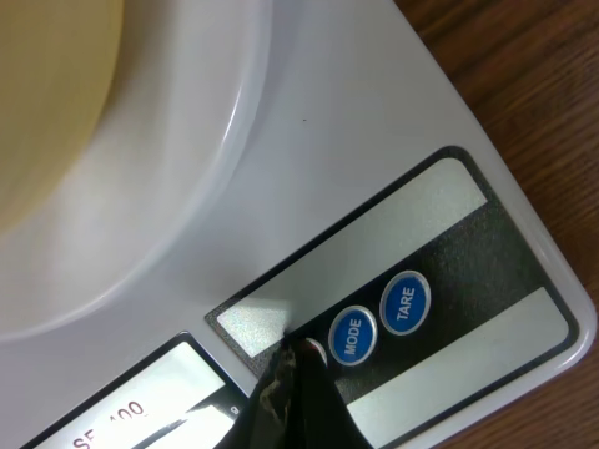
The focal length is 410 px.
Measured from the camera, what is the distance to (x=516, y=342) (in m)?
0.092

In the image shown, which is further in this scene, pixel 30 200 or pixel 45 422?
pixel 45 422

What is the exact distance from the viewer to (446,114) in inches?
3.25

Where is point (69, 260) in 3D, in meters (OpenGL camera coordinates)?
(-0.047, -0.007, -0.083)

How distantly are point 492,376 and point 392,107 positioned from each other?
2.61 inches

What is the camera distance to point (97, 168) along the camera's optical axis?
0.077m

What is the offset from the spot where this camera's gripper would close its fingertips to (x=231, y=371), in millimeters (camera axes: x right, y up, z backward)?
(-17, -2, -3)

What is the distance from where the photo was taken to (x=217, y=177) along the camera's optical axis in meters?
0.080

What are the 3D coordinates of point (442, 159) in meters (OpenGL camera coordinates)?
(0.030, 0.014, -0.084)

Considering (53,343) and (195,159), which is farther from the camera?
(53,343)

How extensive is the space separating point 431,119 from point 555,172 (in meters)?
0.043

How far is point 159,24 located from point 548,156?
9.4 centimetres

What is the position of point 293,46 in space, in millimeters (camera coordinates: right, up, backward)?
(-1, 36, -82)

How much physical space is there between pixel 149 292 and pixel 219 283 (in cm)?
1.7

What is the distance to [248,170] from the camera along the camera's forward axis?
0.087 m

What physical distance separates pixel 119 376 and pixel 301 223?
2.35 inches

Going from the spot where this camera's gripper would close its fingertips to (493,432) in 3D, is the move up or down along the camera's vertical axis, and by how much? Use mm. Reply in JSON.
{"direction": "down", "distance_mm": 24}

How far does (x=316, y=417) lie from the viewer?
6.2cm

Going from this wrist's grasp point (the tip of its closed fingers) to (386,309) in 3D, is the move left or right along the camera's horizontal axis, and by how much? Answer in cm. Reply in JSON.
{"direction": "right", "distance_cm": 1.9}

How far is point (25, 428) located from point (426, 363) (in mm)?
104

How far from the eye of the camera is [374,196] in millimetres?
86

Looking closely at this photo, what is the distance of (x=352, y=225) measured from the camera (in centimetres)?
8.8

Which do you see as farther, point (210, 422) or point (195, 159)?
point (210, 422)

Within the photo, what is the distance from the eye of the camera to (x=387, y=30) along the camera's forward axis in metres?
0.082

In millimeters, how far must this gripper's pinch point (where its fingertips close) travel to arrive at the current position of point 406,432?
32
